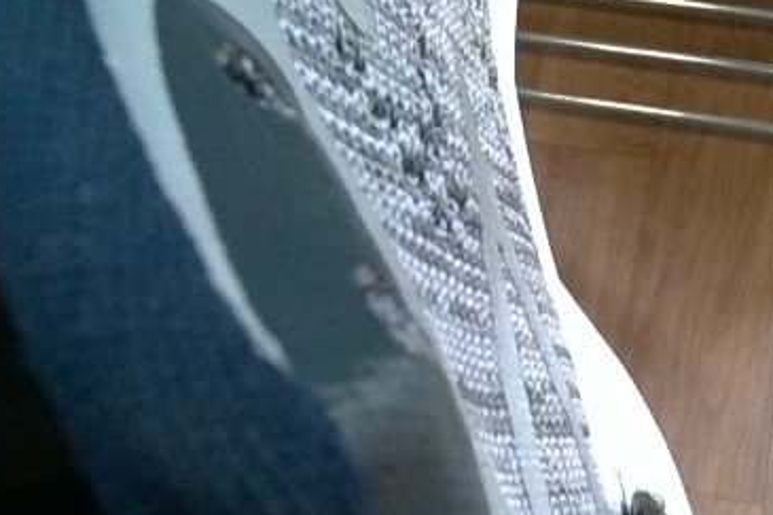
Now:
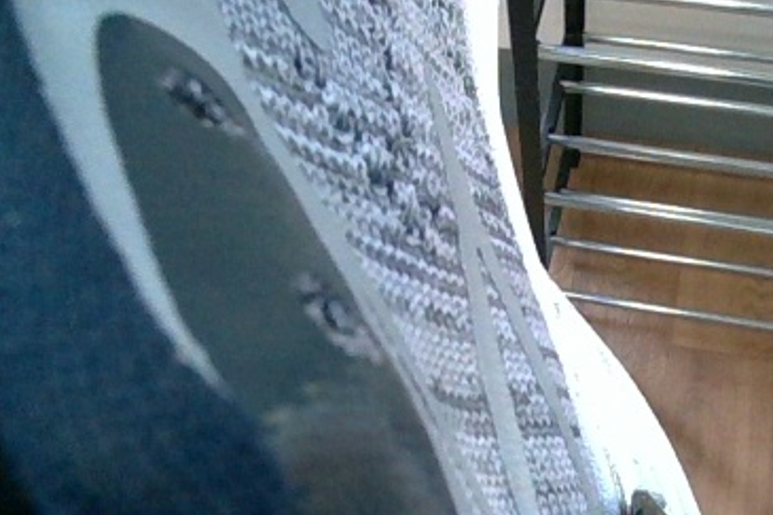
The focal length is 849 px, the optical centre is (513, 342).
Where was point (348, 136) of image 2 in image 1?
moved
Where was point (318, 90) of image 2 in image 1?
moved
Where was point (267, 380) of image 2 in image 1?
moved
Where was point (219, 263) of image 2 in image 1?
moved
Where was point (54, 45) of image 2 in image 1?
moved
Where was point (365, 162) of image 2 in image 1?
moved
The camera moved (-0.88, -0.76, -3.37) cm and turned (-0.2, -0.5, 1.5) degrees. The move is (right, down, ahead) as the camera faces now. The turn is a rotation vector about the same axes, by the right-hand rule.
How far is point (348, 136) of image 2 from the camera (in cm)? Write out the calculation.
Match in image 1: it moved, so can't triangulate
Depth by eye ~ 6.7 cm
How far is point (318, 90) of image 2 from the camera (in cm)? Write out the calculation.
Match in image 1: it moved, so can't triangulate
Depth by eye ~ 6.5 cm
